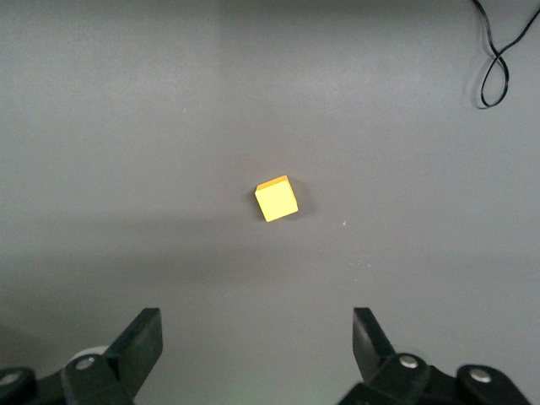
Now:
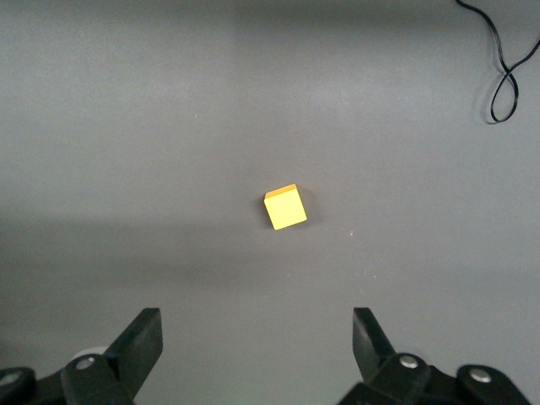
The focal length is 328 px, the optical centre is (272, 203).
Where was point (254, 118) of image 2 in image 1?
[243, 111]
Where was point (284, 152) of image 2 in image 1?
[274, 143]
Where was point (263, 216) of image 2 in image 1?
[255, 208]
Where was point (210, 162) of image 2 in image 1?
[201, 156]
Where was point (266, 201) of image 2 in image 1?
[257, 193]
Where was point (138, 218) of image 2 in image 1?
[132, 214]
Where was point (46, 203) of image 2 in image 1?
[41, 202]
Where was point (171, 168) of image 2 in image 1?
[163, 163]
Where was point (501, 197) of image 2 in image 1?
[494, 183]
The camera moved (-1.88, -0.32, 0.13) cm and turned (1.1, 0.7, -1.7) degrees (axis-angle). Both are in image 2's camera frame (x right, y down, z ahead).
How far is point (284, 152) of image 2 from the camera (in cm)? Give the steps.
Match in image 1: (274, 143)
Lens distortion: small
With the camera's turn undone = (274, 143) rotated by (-1.1, -0.7, 1.7) degrees = (272, 150)
Parallax in x = 272 - 284 = -12 px
Pixels from centre = 272 - 272 = 0 px
Depth = (focal length * move right - pixels from centre * move ahead) / parallax = (328 * (-1.88) - 0 * 0.13) / (-12) = (-616.64 - 0) / (-12) = -616.64 / (-12) = 51.4 cm
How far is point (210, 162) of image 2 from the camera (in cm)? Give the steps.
Match in image 1: (201, 156)
Lens distortion: small
With the camera's turn undone = (201, 156) rotated by (-1.1, -0.7, 1.7) degrees = (198, 160)
Parallax in x = 198 - 210 = -12 px
Pixels from centre = 198 - 272 = -74 px
Depth = (focal length * move right - pixels from centre * move ahead) / parallax = (328 * (-1.88) - (-74) * 0.13) / (-12) = (-616.64 - (-9.62)) / (-12) = -607.02 / (-12) = 50.6 cm
